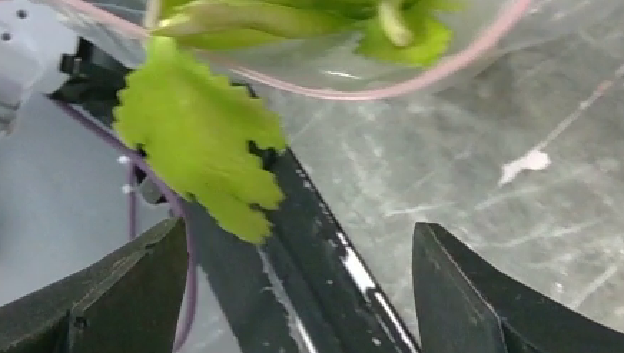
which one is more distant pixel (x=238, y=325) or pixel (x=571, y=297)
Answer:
pixel (x=238, y=325)
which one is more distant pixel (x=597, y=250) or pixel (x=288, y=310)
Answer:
pixel (x=288, y=310)
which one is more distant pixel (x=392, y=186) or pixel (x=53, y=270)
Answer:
pixel (x=53, y=270)
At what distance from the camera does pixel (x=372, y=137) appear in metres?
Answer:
0.442
